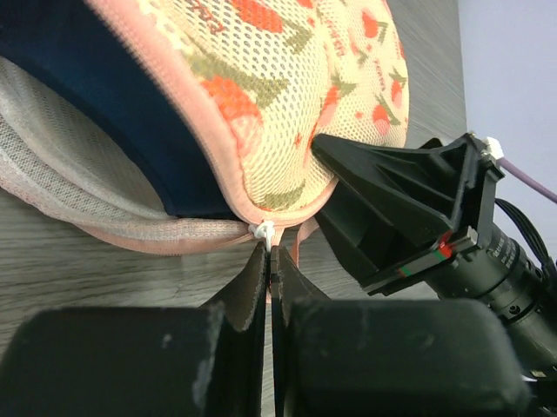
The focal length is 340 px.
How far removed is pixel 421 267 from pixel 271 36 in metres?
0.135

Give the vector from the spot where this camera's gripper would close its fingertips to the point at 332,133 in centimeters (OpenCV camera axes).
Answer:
(3.1, -5.8, 2.8)

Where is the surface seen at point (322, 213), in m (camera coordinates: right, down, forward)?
(0.024, 0.002, 0.190)

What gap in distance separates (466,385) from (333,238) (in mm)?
167

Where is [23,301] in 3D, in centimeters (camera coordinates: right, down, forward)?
(-9.4, 3.3, 12.4)

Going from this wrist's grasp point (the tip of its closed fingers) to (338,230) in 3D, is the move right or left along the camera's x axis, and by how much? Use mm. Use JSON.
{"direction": "right", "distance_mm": 37}

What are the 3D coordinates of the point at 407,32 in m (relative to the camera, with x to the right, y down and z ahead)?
(0.160, -0.222, 0.421)

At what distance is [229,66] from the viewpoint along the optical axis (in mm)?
104

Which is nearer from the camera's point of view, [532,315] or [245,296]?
[245,296]

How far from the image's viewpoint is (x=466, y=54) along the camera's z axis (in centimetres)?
70.7

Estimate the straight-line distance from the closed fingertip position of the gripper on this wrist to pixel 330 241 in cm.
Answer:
6.0

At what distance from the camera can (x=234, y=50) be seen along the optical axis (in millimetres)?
106

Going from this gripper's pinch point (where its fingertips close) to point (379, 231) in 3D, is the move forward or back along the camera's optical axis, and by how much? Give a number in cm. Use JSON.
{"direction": "forward", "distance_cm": 4.5}

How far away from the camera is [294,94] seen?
0.129 metres

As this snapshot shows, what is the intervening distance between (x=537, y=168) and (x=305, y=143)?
0.664 m

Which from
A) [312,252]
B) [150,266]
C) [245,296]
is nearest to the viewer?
[245,296]

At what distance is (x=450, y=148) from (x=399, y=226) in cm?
7.2

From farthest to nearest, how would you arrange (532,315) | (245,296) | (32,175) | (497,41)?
(497,41) > (532,315) > (32,175) > (245,296)

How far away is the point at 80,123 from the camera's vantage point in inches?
4.96

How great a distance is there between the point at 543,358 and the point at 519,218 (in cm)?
8.4

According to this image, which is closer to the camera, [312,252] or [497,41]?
[312,252]

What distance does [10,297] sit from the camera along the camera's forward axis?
12.1 cm

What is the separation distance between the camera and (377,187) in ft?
0.550

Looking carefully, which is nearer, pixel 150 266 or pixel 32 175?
pixel 32 175

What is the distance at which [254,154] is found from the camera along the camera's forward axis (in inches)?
4.54

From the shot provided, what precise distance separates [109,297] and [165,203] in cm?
5.2

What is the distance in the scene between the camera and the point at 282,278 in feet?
0.339
